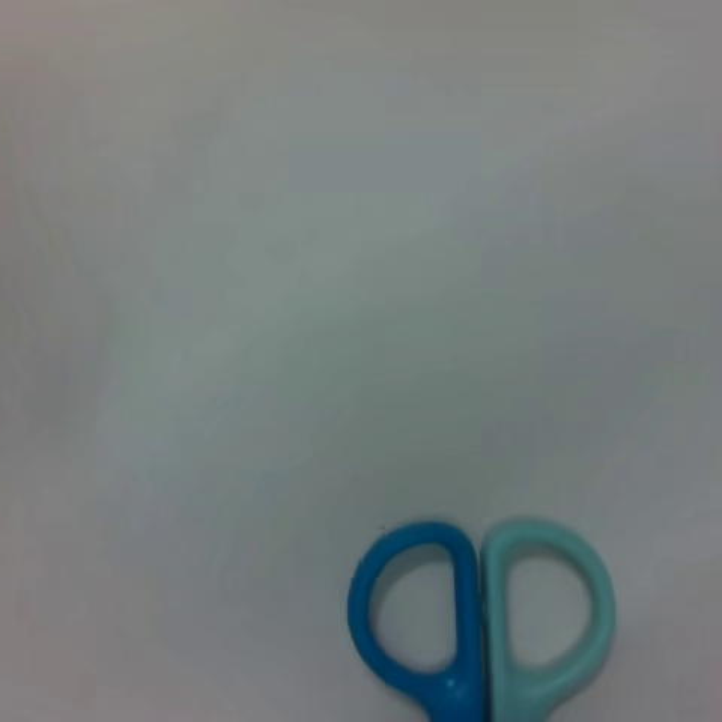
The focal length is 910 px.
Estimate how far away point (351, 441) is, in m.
0.193
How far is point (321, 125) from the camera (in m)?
0.194
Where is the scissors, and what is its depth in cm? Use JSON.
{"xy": [524, 695], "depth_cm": 18.5}
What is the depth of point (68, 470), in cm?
19.7
